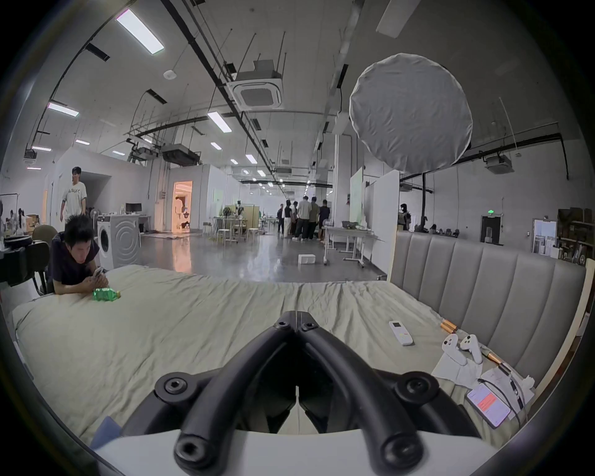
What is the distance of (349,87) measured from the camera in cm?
372.0

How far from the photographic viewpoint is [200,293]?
30.20 inches

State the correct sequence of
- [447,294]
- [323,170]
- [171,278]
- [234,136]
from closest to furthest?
[447,294] < [171,278] < [234,136] < [323,170]

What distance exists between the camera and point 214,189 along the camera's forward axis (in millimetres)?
6957

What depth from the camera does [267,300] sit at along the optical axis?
78.6 cm

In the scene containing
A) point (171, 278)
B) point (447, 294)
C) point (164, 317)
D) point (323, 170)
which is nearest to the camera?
point (164, 317)

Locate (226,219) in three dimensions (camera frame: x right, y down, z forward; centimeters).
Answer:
(-258.8, -65.9, 602.3)

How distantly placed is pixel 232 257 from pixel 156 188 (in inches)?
218.59

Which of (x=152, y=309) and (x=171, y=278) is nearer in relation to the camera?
(x=152, y=309)

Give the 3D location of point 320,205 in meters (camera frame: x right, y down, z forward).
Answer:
(0.998, -1.419, 7.564)

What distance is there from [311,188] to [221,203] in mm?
4165

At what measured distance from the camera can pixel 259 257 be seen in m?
3.786

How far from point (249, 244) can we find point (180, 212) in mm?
4293

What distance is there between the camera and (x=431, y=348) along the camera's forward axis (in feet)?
1.300

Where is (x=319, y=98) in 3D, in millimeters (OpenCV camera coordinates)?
(714, -4693, 4675)

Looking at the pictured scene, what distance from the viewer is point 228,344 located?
0.446 metres

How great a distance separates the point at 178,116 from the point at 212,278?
24.535 feet

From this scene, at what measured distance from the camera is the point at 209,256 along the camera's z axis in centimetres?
361.6

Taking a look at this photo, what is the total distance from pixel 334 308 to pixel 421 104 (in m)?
1.255

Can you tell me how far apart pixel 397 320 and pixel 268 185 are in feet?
25.414

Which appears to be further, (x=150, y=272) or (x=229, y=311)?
(x=150, y=272)

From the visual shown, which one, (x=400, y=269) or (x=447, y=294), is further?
(x=400, y=269)

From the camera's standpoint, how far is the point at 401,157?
1012mm
